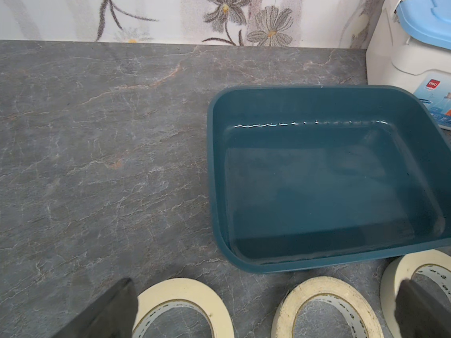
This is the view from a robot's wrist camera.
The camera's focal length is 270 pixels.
Along the gripper's pointing direction, the roll at (326, 289) lies ahead of the fingertips by 13.0 cm.
Right now, the dark teal storage box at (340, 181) is 33.2 cm from the gripper tips.
The side-to-side move that centers the gripper on the roll at (326, 289) is 6.9 cm to the right.
